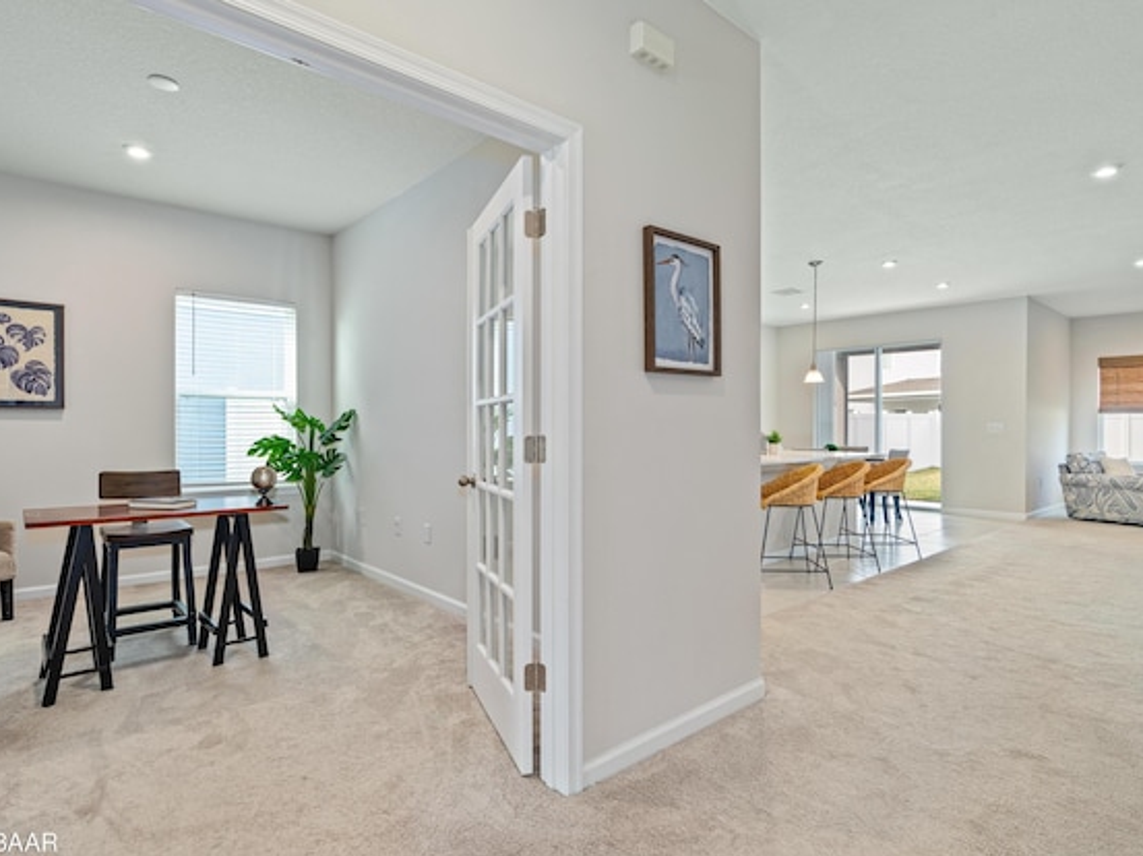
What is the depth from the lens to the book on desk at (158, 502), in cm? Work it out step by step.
Edge pixels: (128, 503), (196, 503)
True span across the view ≈ 31.5 cm
Apparent span = 196 − 128 = 68 px
Focal length ≈ 650 px
Depth = focal length × true span / apparent span = 650 × 31.5 / 68 = 301.1 cm
